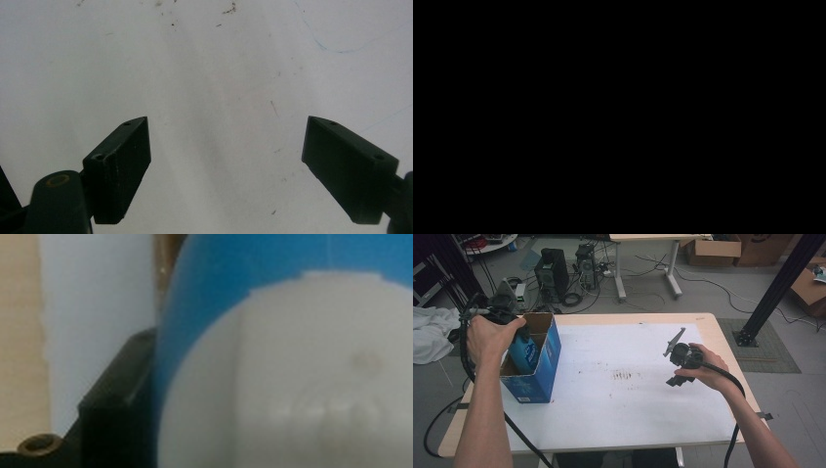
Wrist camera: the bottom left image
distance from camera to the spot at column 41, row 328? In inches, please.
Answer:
Roughly 13.6 in
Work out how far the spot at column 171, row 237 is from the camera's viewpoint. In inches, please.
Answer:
Roughly 6.1 in
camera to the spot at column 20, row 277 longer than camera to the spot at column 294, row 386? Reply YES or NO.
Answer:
YES
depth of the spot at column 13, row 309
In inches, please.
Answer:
Roughly 13.7 in
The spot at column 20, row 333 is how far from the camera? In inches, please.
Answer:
Roughly 13.7 in
